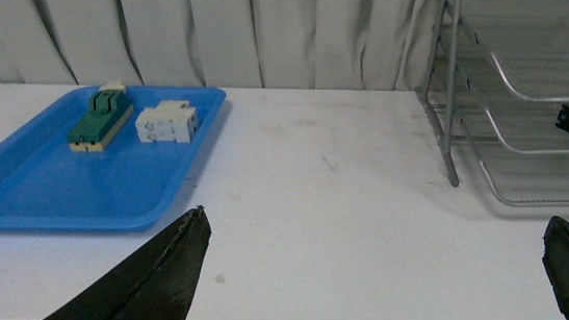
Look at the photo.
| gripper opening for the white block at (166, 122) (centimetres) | 8 |
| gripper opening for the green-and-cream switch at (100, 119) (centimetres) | 5 |
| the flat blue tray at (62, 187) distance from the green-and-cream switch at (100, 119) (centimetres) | 11 |
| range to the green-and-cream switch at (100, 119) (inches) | 23 |
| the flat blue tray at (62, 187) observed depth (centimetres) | 51 |
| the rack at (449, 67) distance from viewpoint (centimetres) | 53 |
